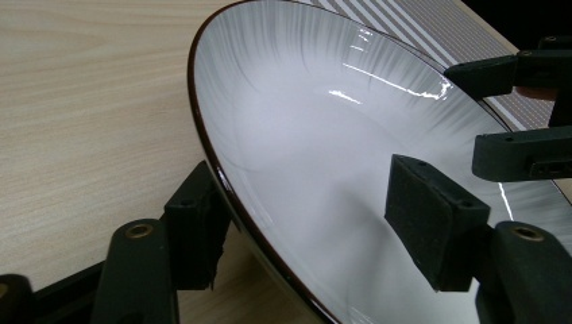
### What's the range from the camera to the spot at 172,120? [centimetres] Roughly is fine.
Roughly 15 centimetres

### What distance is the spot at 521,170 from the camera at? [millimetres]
Roughly 115 millimetres

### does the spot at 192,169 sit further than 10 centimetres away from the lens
Yes

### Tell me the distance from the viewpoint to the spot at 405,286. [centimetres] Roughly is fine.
Roughly 11 centimetres

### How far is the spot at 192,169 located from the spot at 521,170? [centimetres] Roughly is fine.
Roughly 14 centimetres

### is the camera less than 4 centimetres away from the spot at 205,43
No

